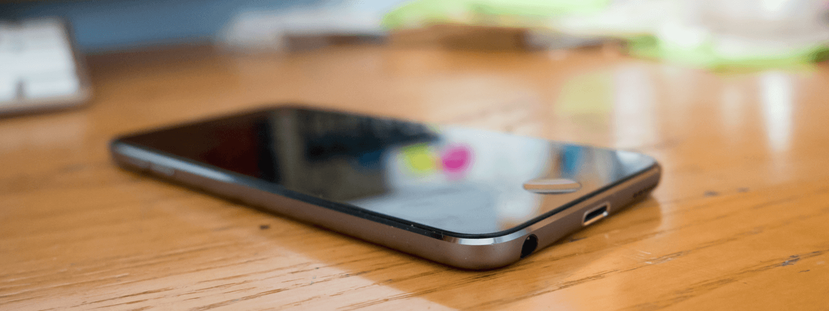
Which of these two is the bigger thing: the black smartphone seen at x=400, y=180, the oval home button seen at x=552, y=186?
I think the black smartphone.
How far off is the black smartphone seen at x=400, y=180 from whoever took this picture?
It's roughly 0.167 meters from the lens.
